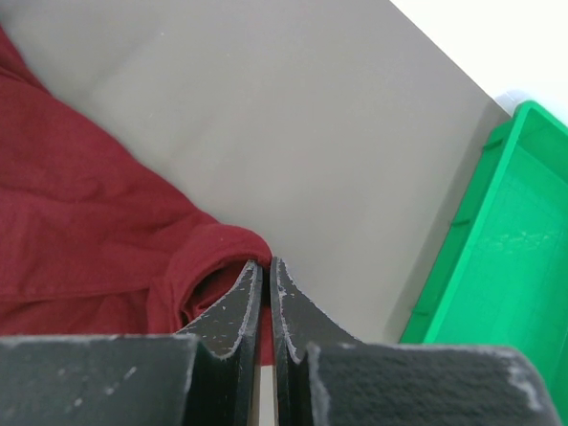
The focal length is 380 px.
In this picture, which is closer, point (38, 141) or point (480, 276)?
point (38, 141)

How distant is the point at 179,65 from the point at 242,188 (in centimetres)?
15.6

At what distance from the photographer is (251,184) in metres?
0.418

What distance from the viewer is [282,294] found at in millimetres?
104

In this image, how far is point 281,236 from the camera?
41.6cm

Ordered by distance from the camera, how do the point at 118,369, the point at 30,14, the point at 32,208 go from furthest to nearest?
the point at 30,14, the point at 32,208, the point at 118,369

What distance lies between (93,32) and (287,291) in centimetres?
41.8

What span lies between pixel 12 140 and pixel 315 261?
1.069 feet

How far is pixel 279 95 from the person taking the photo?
44.8 cm

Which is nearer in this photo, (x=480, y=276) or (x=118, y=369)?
(x=118, y=369)

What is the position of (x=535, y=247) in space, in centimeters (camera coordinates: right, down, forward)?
(34.4, 4.7, 51.5)

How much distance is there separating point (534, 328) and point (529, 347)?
1.03 inches

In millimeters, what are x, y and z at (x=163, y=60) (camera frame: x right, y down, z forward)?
(-135, -169, 414)

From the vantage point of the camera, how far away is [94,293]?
33.1cm

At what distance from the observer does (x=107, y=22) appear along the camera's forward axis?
404mm

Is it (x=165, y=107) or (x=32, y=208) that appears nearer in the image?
(x=32, y=208)

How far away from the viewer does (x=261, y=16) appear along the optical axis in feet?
1.512

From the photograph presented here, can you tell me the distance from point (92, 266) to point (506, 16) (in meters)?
0.536

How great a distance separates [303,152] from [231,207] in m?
0.109

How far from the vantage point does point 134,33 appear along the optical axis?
0.411 m

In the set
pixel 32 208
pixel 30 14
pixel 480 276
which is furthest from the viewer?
pixel 480 276

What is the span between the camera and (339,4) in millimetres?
498

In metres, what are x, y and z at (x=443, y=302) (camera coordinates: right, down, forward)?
(0.167, 0.093, 0.393)
